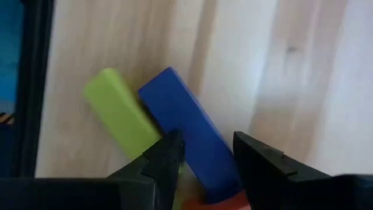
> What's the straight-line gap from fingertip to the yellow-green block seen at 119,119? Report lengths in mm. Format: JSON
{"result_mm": 51}
